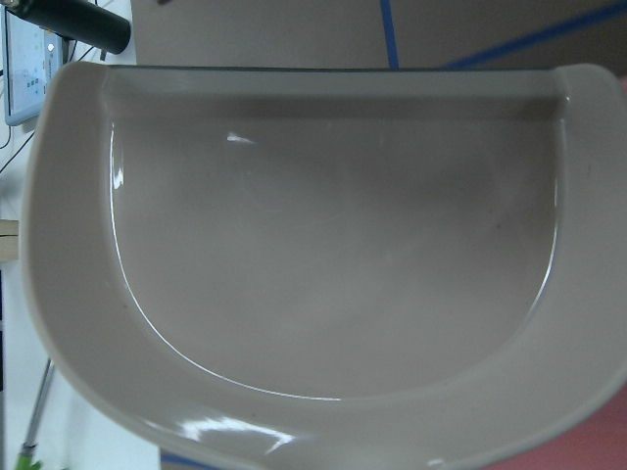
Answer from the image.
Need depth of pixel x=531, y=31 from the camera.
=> 38.4 centimeters
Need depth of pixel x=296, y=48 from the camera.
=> 52.0 centimeters
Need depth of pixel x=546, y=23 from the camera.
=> 37.8 centimeters
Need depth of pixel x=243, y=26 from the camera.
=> 56.5 centimeters
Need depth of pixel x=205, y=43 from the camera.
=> 60.4 centimeters
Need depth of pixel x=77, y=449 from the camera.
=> 78.9 centimeters
